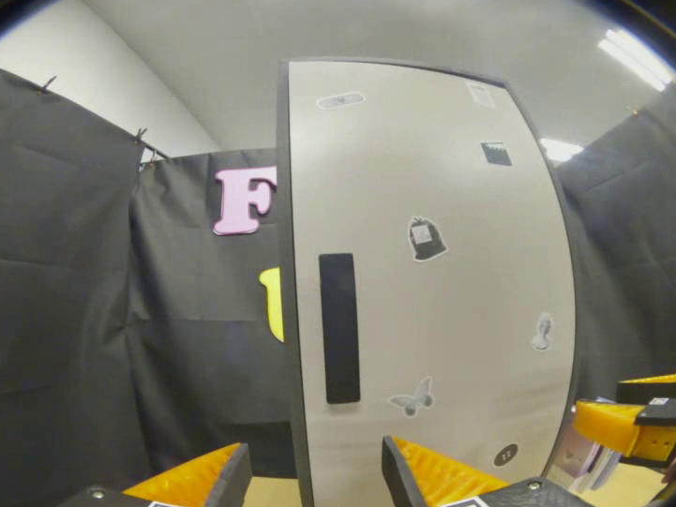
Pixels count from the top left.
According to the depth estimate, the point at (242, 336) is 92.4 cm from the camera.
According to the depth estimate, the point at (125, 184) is 111.9 cm from the camera.
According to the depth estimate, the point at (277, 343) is 93.4 cm from the camera.
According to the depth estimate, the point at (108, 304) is 85.2 cm from the camera.
